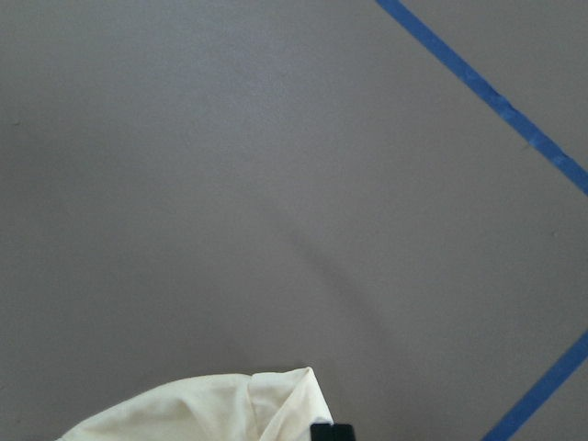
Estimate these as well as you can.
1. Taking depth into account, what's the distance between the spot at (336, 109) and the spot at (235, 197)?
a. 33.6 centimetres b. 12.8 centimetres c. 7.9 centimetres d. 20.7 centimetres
c
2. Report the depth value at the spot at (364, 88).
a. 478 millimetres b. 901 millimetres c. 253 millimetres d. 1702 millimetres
c
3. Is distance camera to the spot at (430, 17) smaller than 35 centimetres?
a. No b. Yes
b
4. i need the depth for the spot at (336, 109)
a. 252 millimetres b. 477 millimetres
a
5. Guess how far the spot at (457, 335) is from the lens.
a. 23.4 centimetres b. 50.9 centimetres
a
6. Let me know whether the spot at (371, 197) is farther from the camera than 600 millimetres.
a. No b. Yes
a
